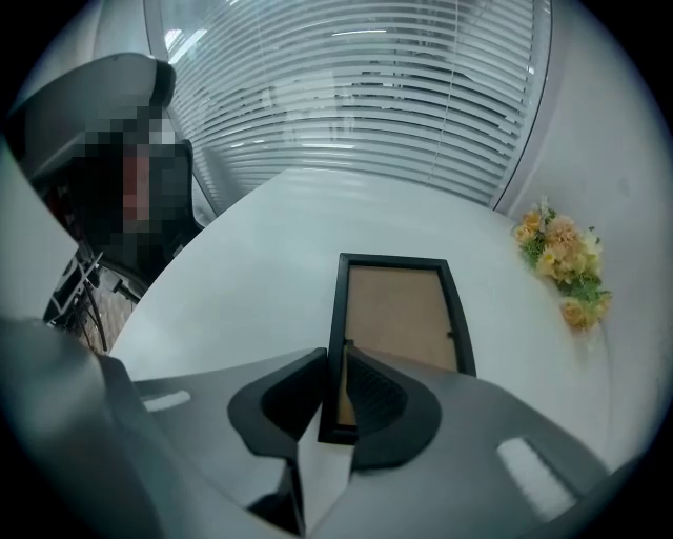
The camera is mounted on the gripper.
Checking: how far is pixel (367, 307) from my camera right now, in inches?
5.4 inches
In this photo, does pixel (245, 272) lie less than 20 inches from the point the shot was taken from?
yes
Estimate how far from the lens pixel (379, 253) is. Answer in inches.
7.1 inches
